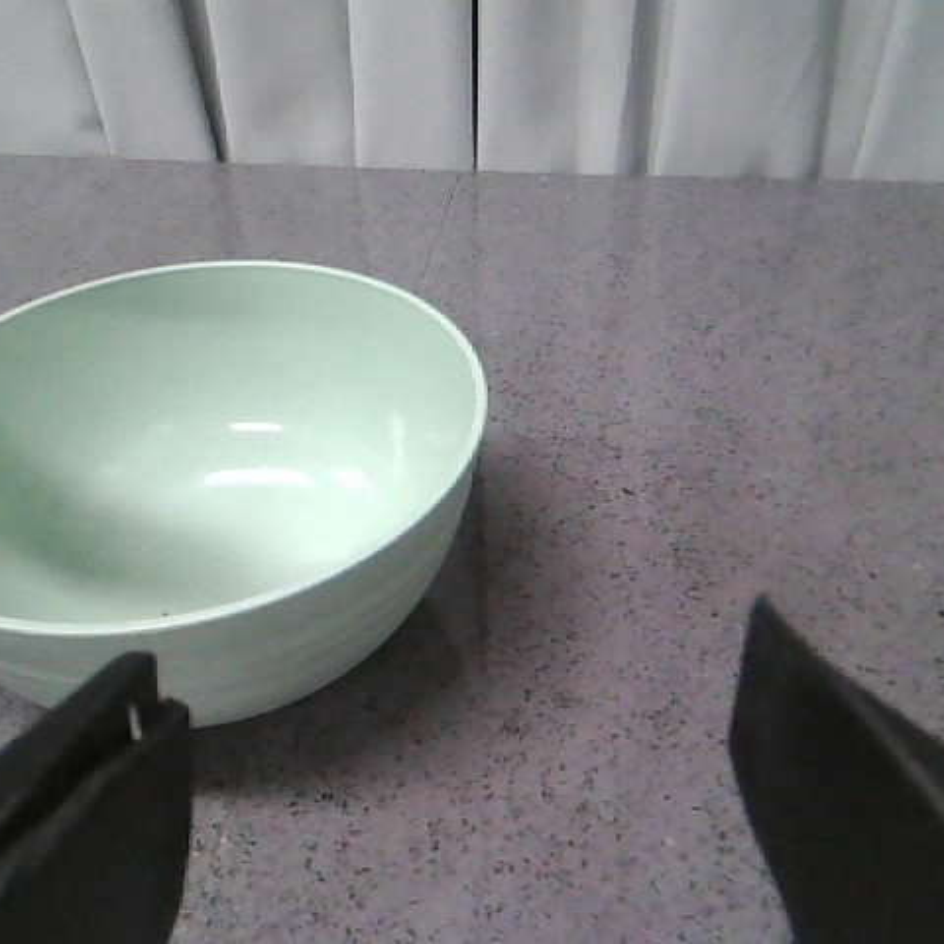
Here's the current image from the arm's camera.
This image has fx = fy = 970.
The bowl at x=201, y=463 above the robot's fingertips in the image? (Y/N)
Y.

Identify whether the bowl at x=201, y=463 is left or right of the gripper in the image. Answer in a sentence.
Aligning the TCP with the bowl at x=201, y=463 requires a shift to the left.

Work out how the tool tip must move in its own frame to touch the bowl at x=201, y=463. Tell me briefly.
You'd move 4.0 inches left, 3.0 inches down and 10.9 inches forward.

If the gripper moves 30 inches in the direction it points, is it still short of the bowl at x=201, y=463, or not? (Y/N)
N

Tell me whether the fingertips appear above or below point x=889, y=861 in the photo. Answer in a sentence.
In the photo, the fingertips are above point x=889, y=861.

